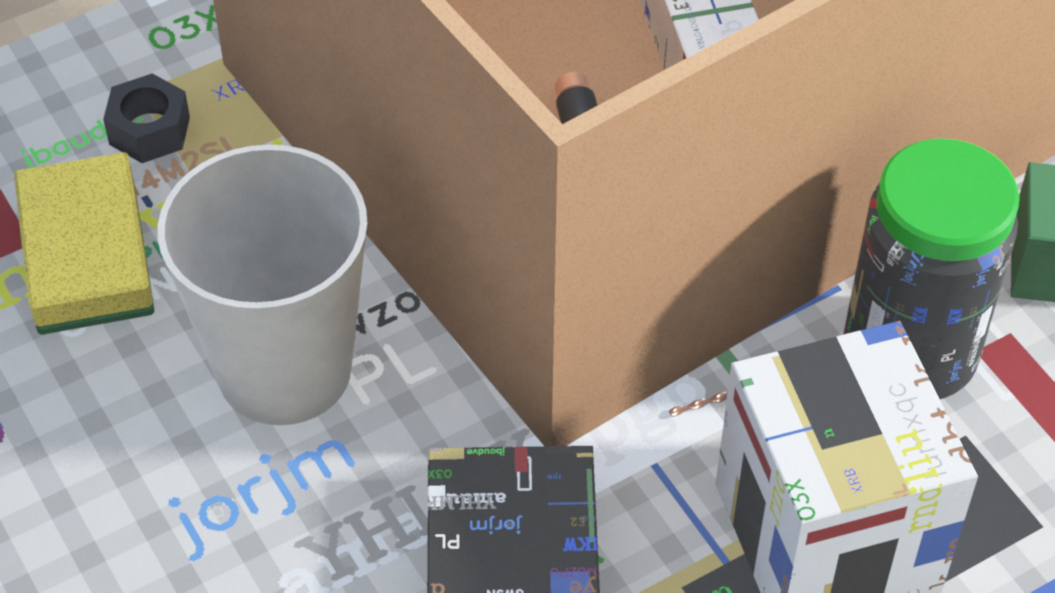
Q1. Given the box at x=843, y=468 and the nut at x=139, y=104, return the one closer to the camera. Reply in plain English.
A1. Going with the box.

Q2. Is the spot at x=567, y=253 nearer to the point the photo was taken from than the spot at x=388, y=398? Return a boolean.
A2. true

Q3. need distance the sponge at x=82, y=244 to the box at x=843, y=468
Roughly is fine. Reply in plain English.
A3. 39 cm or so.

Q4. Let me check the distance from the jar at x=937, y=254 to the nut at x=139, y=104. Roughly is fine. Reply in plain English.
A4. I'd say 43 cm.

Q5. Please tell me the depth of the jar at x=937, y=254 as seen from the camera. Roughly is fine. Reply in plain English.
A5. I'd estimate 95 cm.

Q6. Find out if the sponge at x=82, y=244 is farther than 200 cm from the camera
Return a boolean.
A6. false

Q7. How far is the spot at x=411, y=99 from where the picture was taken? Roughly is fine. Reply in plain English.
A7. Depth: 95 cm.

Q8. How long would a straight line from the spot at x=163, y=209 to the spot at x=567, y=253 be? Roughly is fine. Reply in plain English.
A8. It comes to 19 cm.

